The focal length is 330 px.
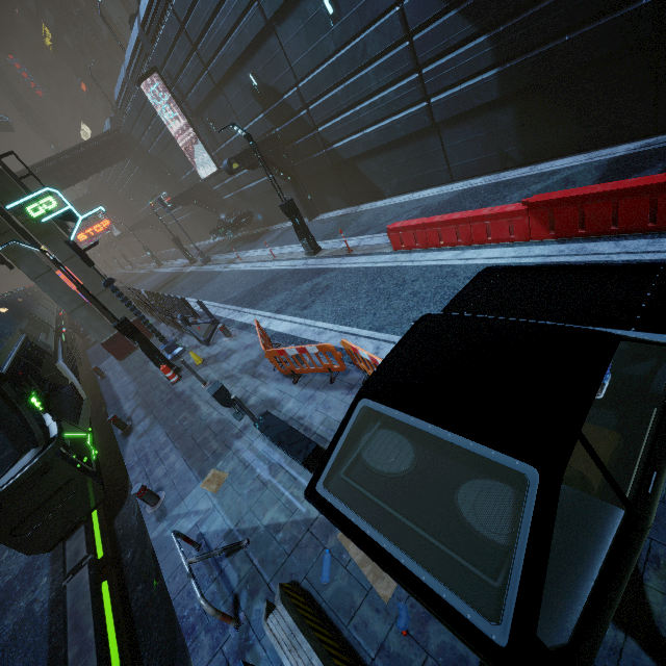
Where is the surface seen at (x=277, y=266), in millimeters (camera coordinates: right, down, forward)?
(-2678, -3178, 16016)

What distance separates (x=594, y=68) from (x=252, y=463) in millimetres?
13040

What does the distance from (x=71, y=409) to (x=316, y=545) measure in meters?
9.95

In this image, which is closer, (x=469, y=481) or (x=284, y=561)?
(x=469, y=481)

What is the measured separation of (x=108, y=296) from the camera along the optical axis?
15.3m

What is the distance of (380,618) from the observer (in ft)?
12.1

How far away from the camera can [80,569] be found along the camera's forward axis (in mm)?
6992

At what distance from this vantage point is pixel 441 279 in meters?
8.41

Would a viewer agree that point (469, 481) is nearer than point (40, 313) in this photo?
Yes

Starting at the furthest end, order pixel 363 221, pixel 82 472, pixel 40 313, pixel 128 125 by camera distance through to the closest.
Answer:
pixel 128 125, pixel 40 313, pixel 363 221, pixel 82 472

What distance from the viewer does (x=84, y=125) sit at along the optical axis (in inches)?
2697

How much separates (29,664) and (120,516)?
110 inches

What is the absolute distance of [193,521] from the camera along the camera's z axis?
19.9 feet

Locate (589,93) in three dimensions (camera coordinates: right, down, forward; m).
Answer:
(7.11, -6.65, 9.23)

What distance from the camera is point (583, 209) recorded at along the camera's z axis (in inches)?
268

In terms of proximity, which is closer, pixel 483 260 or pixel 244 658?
pixel 244 658

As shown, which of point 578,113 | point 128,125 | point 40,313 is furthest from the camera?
point 128,125

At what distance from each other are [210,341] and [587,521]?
39.7ft

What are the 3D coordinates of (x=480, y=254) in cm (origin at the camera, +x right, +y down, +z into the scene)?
(374, -200, 847)

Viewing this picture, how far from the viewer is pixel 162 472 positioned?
25.0 ft

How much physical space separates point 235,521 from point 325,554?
1.90 metres

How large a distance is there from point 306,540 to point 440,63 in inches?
543

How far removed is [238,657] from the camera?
4051 mm
